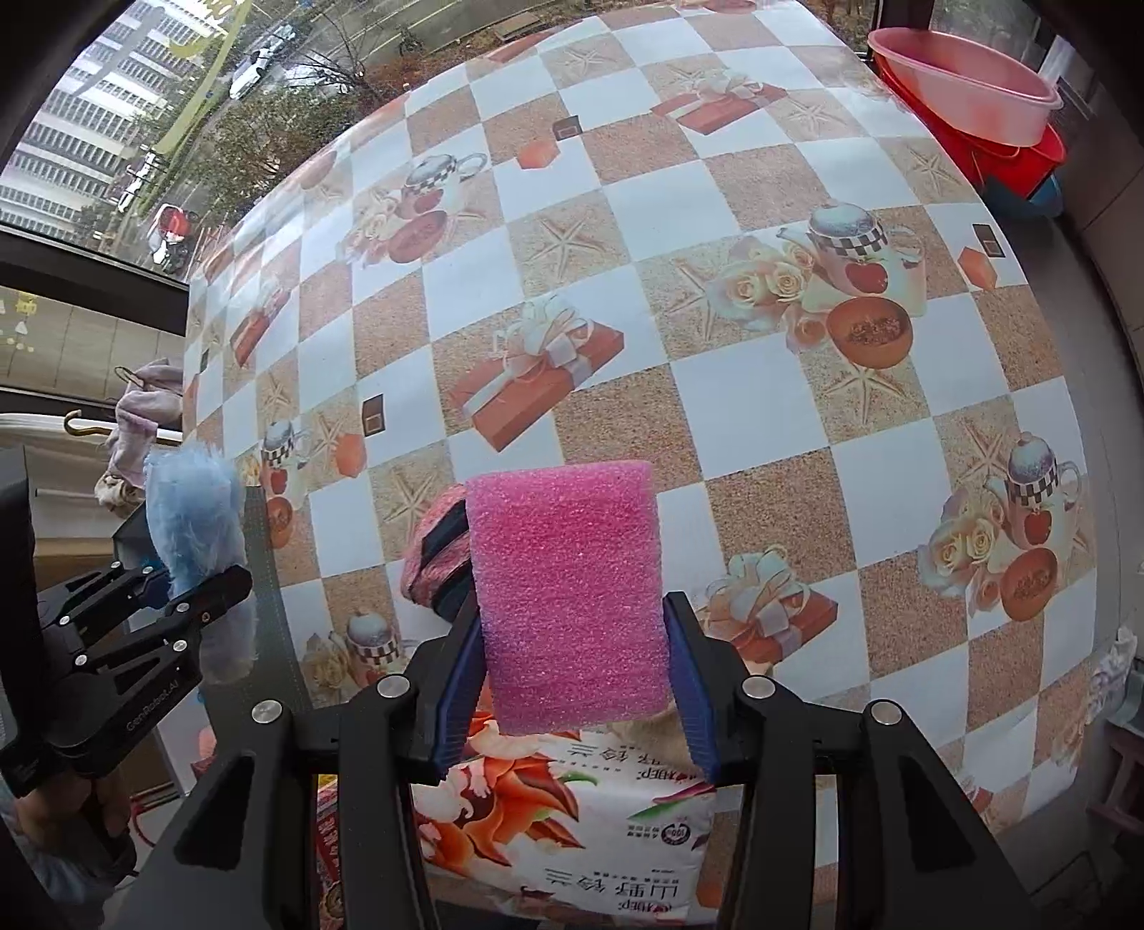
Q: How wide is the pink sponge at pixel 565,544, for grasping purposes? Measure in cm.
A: 4.5 cm
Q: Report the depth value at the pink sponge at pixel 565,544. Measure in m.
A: 0.107 m
